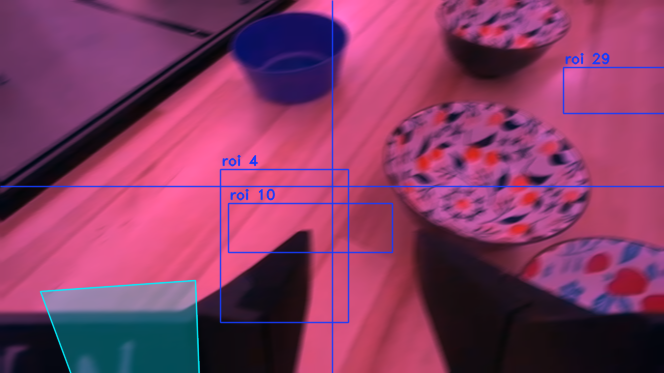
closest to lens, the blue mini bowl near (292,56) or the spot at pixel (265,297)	the spot at pixel (265,297)
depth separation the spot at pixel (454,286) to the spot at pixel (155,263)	16 cm
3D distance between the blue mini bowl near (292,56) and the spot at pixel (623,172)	34 cm
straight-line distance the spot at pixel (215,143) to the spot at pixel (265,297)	28 cm
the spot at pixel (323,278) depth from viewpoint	23 cm
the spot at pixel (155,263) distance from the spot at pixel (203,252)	4 cm
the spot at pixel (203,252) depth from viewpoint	24 cm
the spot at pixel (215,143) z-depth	32 cm
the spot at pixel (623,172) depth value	27 cm
